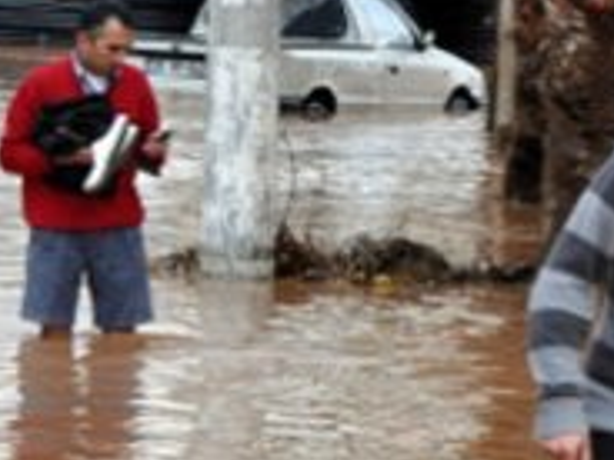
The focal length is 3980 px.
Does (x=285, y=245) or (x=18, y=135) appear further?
(x=285, y=245)

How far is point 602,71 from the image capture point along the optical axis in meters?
18.3

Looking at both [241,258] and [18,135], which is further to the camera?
[241,258]

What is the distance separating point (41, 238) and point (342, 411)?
1.71m

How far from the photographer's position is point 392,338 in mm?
16012

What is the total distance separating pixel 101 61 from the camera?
1459 centimetres

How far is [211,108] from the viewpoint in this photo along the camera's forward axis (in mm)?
17775

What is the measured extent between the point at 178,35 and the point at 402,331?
2174 centimetres

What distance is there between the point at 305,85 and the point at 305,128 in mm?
1584

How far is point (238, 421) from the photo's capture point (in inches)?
520

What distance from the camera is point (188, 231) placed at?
2036 cm

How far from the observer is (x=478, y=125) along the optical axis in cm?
3039

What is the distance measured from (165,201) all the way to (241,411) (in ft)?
28.8

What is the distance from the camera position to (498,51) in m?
25.3

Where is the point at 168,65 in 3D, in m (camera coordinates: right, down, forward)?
(-1.12, -1.34, 32.35)

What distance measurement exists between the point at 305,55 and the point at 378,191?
299 inches

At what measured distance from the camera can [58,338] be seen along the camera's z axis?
14898mm

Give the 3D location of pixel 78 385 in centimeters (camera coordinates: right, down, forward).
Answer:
(-80, 54, 1389)

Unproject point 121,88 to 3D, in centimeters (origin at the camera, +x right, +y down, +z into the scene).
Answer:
(-67, -52, 1452)

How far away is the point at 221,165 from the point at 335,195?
5215mm
